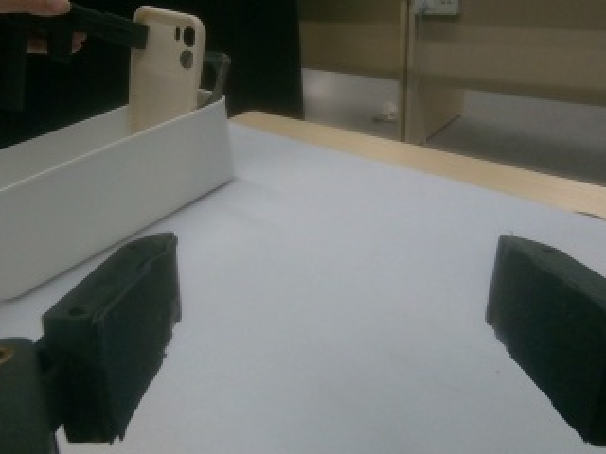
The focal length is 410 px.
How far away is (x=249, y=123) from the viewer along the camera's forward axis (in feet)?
2.250

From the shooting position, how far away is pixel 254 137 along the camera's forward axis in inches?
22.64

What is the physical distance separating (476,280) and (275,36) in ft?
4.065

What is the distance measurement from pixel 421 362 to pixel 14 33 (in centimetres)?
41.4

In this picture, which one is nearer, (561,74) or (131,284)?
(131,284)

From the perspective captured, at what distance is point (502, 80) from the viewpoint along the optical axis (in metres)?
1.548

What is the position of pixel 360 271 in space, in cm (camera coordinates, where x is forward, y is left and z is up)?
(32.9, -4.6, -3.5)

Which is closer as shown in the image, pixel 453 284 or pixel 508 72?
pixel 453 284

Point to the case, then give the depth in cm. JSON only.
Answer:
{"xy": [163, 65], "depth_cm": 41.9}

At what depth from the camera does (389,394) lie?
0.241 meters

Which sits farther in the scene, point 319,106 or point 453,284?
point 319,106

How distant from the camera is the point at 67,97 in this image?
0.895 meters

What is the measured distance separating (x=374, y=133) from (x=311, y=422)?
2.100m

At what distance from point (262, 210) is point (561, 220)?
0.270m

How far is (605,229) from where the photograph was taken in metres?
0.338

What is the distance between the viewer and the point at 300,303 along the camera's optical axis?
1.008 ft

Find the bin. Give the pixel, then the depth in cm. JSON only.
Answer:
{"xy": [74, 203], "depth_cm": 34.3}

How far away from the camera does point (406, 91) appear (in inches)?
71.07

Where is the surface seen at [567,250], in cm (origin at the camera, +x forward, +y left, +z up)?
(32.4, -20.7, -1.9)
